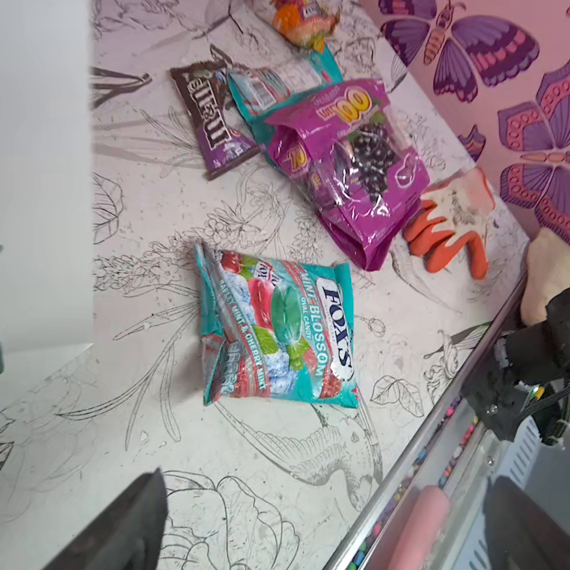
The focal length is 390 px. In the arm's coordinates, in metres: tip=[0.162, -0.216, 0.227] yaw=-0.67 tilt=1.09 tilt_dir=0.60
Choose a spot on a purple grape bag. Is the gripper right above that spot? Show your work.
Purple grape bag: pixel (349, 168)
Spot straight below the gripper: (159, 516)
Offset right in the image: about 0.110 m
Offset up in the image: about 0.286 m
Image right, in the arm's axes = (cos(yaw), sin(yaw)) = (cos(-0.67), sin(-0.67)) = (0.784, -0.621)
Image up, in the arm's axes = (-sin(yaw), cos(yaw)) = (0.621, 0.784)
Move = offset right * image right + offset up * image up = 0.110 * (0.784, -0.621) + 0.286 * (0.621, 0.784) = (0.264, 0.156) m
New position = tip + move = (0.162, -0.216) + (0.264, 0.156) = (0.426, -0.060) m
Distance to move = sqrt(0.264^2 + 0.156^2) = 0.307 m
Lined up (within 0.02 m)? 0.307 >= 0.02, so no
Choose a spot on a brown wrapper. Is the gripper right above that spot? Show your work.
Brown wrapper: pixel (209, 113)
Spot straight below the gripper: (159, 516)
Offset right in the image: about -0.026 m (as if seen from straight overhead; perspective puts the point's pixel right of the landing spot)
Offset up in the image: about 0.315 m
Image right, in the arm's axes = (cos(yaw), sin(yaw)) = (cos(-0.67), sin(-0.67)) = (0.784, -0.621)
Image up, in the arm's axes = (-sin(yaw), cos(yaw)) = (0.621, 0.784)
Move = offset right * image right + offset up * image up = -0.026 * (0.784, -0.621) + 0.315 * (0.621, 0.784) = (0.175, 0.263) m
New position = tip + move = (0.162, -0.216) + (0.175, 0.263) = (0.337, 0.047) m
Distance to move = sqrt(0.175^2 + 0.263^2) = 0.316 m
Lined up (within 0.02 m)? 0.316 >= 0.02, so no
